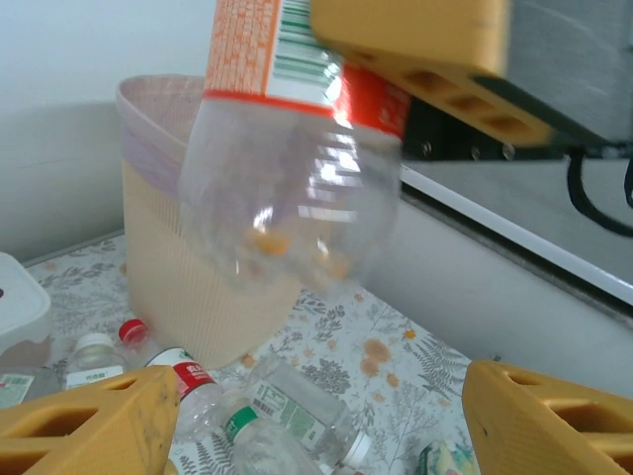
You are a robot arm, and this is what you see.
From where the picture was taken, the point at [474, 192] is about 27.5 inches away.
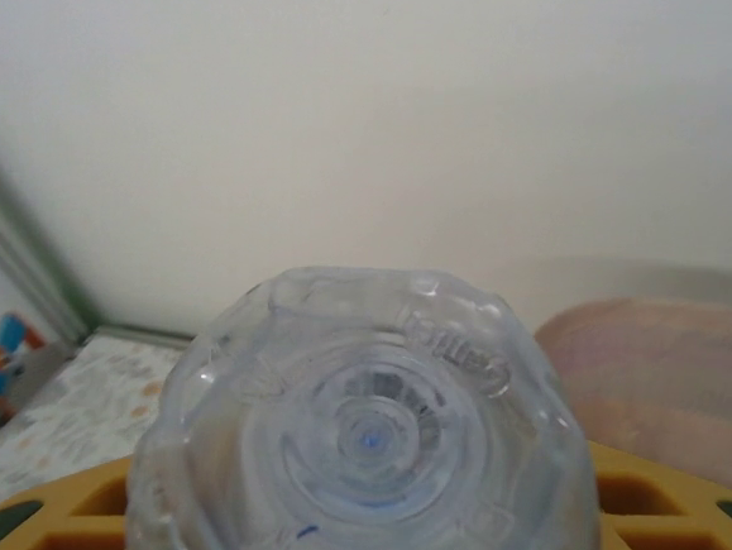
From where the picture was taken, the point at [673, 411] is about 14.5 inches away.
